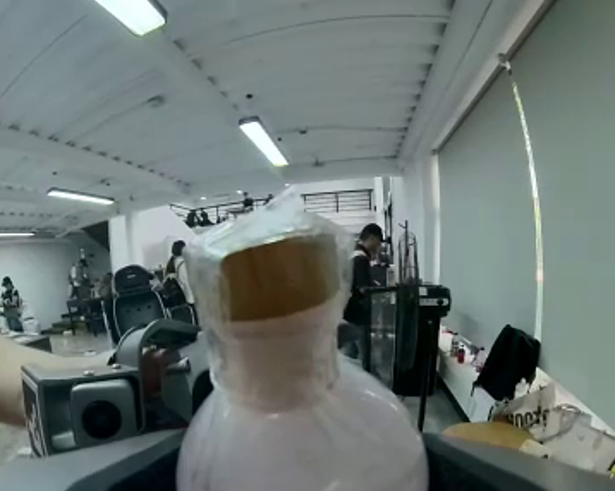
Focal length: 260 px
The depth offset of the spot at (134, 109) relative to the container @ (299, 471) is 241 cm.
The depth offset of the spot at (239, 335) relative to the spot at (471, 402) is -150 cm.
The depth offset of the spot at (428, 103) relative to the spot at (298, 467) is 251 cm.
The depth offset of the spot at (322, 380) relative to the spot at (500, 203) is -173 cm.
